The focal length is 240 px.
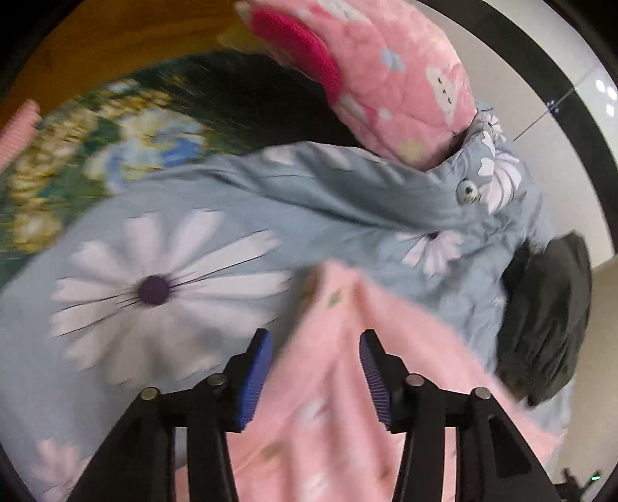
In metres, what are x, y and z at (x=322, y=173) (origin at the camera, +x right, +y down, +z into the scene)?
(0.012, -0.108, 0.251)

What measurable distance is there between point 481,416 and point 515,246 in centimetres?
47.2

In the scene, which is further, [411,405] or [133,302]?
[133,302]

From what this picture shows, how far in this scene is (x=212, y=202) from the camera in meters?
0.234

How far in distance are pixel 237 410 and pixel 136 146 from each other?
1.268ft

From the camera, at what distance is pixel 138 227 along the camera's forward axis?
19.6 centimetres

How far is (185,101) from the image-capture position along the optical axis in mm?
312

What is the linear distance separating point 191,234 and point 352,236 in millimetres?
176

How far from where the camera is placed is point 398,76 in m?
0.181

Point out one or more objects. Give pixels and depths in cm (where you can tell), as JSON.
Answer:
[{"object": "daisy bedspread", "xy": [162, 293], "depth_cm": 18.9}, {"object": "pink quilted pillow", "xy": [393, 80], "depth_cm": 18.4}, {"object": "pink garment", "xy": [336, 390]}, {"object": "dark green flowered cloth", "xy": [108, 142]}]

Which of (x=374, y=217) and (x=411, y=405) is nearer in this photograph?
(x=411, y=405)

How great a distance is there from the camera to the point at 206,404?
6.2 cm

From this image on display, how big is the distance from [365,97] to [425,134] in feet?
0.285

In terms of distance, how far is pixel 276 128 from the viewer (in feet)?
1.163

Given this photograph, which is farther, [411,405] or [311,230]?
[311,230]

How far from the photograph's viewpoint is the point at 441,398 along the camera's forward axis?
62mm

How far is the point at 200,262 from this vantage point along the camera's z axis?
0.212m

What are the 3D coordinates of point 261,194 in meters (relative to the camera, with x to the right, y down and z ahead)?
(-0.058, -0.087, 0.260)
